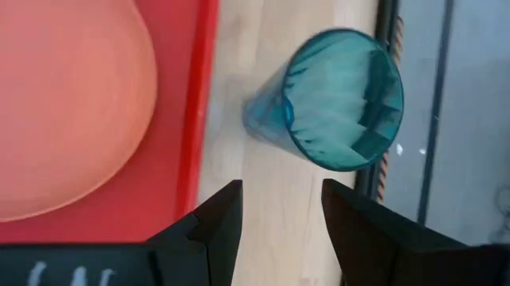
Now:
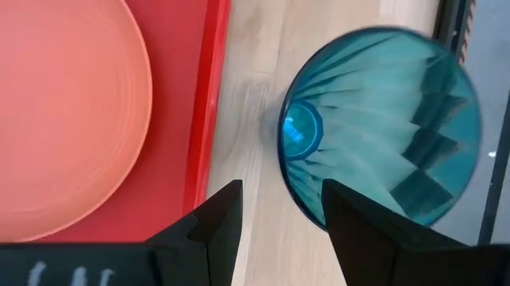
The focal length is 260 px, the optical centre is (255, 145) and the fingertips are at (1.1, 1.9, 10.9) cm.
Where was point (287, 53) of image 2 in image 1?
[264, 52]
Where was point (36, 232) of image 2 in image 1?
[27, 211]
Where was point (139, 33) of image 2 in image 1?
[148, 39]
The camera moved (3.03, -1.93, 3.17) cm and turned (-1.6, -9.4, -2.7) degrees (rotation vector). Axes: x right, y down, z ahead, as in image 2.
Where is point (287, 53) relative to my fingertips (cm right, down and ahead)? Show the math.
Match in image 1: (264, 52)
Lens distortion: small
Corrected for the turn = (264, 52) rotated by (1.6, 9.4, 2.7) degrees = (312, 43)
Shift in x = 312 - 287 = 25 px
Pixels from centre = 312 - 255 = 57 px
Depth = (focal length * move right - pixels from centre * move ahead) / shift = (260 * 3.03 - 57 * 3.17) / 25 = (787.8 - 180.69) / 25 = 607.11 / 25 = 24.3 cm
Right of the camera = (x - centre x) * depth / focal length = (287 - 255) * 24.3 / 260 = 3.0 cm
Down from the camera = (y - centre y) * depth / focal length = (53 - 145) * 24.3 / 260 = -8.6 cm
From the fingertips = (right, down, depth) - fingertips = (3.0, -8.6, 24.3) - (1.1, 1.9, 10.9) = (1.9, -10.5, 13.4) cm
Would the fingertips close on that exact spot? no
